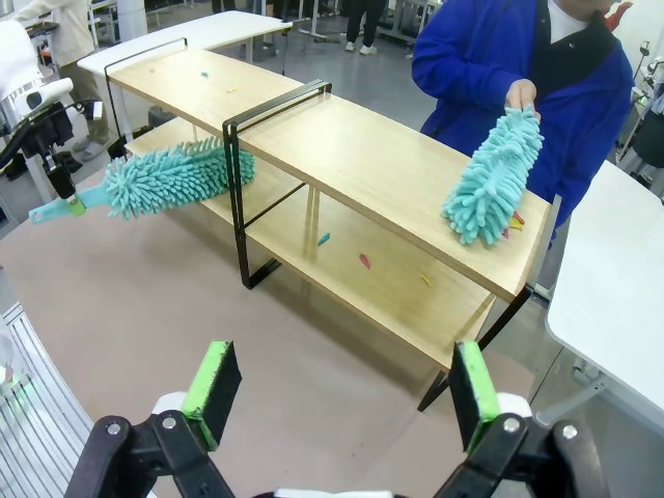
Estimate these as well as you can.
### Would point (648, 369) be more than 40 cm from the camera in this shot?
yes

### Would point (610, 468) be more than 50 cm from the camera in this shot?
yes

### Would point (481, 255) be more than 17 cm from the camera in this shot?
yes

### Would point (50, 98) be more than 80 cm from the camera in this shot?
no

### Would point (29, 370) be more than 50 cm from the camera in this shot?
yes

### Would point (130, 301) be more than 30 cm from the camera in this shot?
yes

### Can you tell how far point (582, 471) is from the camera?
approx. 6.4 cm

